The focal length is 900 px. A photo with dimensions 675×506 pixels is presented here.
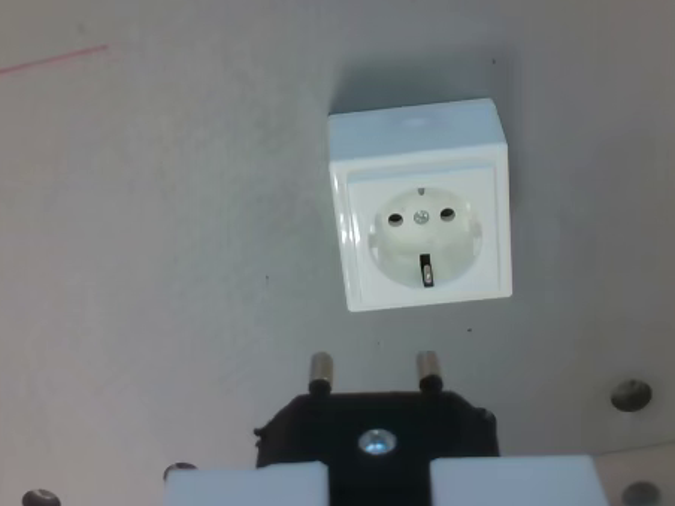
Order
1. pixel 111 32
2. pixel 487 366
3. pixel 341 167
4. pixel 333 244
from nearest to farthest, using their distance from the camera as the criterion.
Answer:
1. pixel 341 167
2. pixel 111 32
3. pixel 333 244
4. pixel 487 366

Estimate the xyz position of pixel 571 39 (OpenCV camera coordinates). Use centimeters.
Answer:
(8.6, -7.9, 33.1)

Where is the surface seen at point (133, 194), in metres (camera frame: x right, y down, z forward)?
(-0.081, -0.023, 0.361)

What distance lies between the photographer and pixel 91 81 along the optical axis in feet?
1.111

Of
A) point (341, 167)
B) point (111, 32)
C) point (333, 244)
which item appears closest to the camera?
point (341, 167)

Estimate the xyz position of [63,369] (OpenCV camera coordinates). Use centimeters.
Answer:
(-12.0, 5.1, 40.1)

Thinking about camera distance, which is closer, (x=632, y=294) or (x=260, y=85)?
(x=260, y=85)

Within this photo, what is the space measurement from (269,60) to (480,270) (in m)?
0.110

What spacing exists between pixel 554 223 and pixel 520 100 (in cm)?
5.5

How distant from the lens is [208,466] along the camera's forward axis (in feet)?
1.397

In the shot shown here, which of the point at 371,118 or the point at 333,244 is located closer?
the point at 371,118

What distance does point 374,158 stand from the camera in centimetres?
30.5

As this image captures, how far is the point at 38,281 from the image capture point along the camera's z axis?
379mm

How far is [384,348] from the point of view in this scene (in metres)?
0.395

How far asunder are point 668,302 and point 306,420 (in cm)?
30.2

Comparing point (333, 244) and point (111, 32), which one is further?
point (333, 244)

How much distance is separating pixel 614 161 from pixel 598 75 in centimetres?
3.7

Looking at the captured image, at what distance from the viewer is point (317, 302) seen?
1.260 feet

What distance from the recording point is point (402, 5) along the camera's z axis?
1.066 feet

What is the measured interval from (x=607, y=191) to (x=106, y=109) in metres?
0.198

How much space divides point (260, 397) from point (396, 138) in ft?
0.491

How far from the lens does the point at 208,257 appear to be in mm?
374

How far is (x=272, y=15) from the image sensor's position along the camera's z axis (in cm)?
32.7
